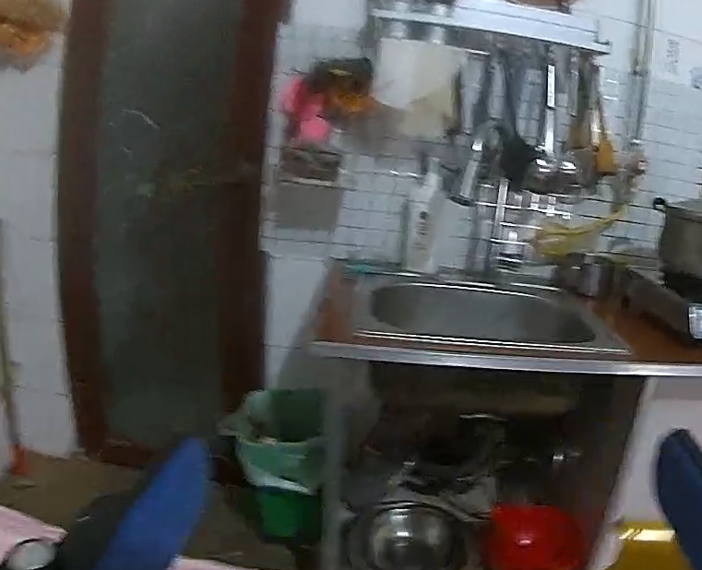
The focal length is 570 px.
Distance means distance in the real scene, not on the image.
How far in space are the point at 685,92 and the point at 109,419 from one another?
1.99 meters

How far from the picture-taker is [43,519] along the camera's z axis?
139.2 centimetres

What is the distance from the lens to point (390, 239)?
4.795ft

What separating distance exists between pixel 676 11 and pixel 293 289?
4.355 ft

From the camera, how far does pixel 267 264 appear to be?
4.935 feet

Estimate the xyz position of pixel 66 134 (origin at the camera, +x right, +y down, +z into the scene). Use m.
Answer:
(-0.820, -0.420, 1.443)

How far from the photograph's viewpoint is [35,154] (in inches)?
57.36

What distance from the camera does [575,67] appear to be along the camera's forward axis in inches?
50.53

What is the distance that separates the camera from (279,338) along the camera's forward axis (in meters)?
1.55

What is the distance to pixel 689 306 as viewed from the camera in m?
0.99

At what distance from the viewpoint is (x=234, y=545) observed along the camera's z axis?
1361 mm

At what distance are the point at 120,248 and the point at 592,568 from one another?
4.796ft

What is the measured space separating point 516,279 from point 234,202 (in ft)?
2.49

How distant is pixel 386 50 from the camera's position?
1.20 m

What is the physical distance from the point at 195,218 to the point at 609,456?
1.18 meters

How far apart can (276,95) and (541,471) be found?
1180mm

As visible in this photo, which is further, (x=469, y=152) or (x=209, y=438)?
(x=209, y=438)

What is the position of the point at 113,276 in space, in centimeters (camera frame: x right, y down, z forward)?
(-69.5, -2.5, 155.8)

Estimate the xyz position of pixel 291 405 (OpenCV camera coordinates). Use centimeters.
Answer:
(-16.0, 31.3, 146.6)

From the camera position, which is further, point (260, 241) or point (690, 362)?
point (260, 241)

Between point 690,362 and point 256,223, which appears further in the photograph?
point 256,223

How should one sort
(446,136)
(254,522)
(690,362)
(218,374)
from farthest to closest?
1. (218,374)
2. (254,522)
3. (446,136)
4. (690,362)

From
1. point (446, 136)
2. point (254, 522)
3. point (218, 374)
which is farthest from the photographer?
point (218, 374)
